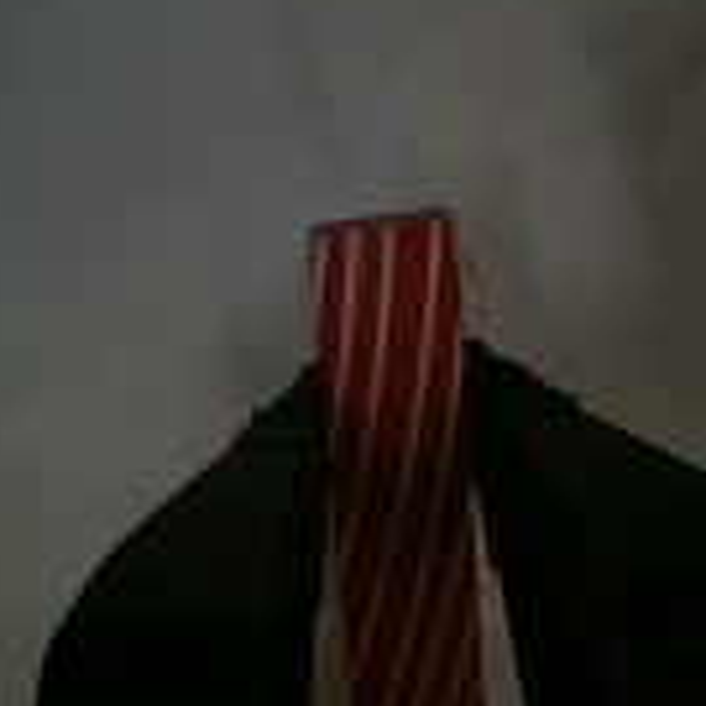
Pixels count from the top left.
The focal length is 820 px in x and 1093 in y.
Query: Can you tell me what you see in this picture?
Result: Two dark gripper jaws are on either side of a long red item with pale stripes, in front of a plain greyish background.
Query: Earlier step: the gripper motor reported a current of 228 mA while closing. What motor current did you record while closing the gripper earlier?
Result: 228 mA
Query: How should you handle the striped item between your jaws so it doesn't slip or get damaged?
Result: Keep a steady, gentle grip on both of its sides and avoid squeezing harder than needed.
Query: Is pixel x=269, y=54 out past 300 mm from the camera? Write 1 for yes and 0 for no.
Result: 0
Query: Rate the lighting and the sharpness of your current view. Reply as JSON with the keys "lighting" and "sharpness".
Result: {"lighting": "dim", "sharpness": "blurry"}
